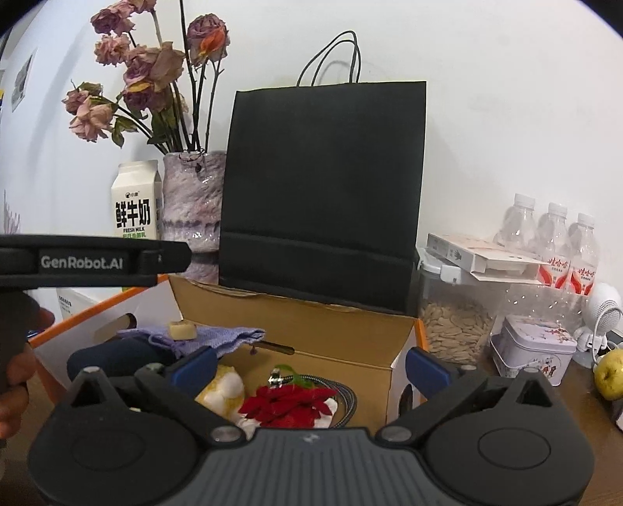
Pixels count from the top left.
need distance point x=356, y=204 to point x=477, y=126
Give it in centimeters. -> 23.9 cm.
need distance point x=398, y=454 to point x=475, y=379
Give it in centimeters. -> 4.3 cm.
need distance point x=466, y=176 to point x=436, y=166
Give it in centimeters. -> 4.7 cm.
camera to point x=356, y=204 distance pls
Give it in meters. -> 0.311 m.
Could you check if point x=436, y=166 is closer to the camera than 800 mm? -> Yes.
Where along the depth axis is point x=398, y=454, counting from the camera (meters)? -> 0.049 m.
